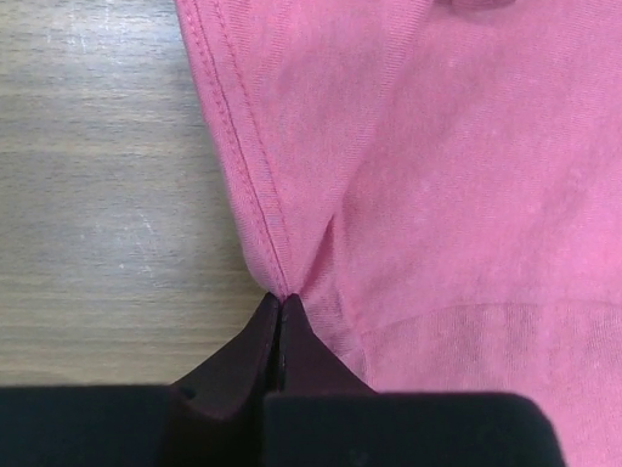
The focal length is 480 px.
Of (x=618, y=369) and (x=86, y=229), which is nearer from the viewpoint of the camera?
(x=86, y=229)

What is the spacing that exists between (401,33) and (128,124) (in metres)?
0.08

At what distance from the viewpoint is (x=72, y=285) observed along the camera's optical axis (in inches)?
6.12

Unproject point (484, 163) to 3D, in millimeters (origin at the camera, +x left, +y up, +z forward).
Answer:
(-55, 22, 154)

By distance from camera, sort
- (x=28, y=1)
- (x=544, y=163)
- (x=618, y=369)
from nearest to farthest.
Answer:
(x=28, y=1) < (x=544, y=163) < (x=618, y=369)

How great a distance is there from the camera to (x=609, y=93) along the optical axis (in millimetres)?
151

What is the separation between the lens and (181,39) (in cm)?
13.8

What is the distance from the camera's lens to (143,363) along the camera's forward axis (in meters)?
0.17

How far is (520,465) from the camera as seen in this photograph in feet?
0.10

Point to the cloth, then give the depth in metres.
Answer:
(493,179), 0.155 metres

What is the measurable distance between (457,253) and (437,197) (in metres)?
0.02

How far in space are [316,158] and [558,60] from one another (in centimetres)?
8.0

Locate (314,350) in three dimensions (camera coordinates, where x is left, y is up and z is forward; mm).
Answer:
(-1, -24, 96)

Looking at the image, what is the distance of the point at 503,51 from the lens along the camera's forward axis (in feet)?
0.47

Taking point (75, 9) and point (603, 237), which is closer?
point (75, 9)

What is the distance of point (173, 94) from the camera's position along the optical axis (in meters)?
0.14

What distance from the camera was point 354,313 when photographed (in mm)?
163
